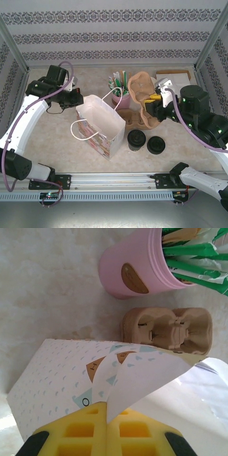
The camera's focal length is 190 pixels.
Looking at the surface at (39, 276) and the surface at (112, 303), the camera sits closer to the surface at (39, 276).
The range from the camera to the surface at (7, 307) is 27.4cm.
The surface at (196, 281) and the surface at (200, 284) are 0.7cm apart.
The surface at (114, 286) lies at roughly 32.9cm from the camera.
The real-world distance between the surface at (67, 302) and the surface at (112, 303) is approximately 9.0cm.
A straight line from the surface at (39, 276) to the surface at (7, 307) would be 7.1cm long.
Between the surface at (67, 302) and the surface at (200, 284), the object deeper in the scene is the surface at (67, 302).
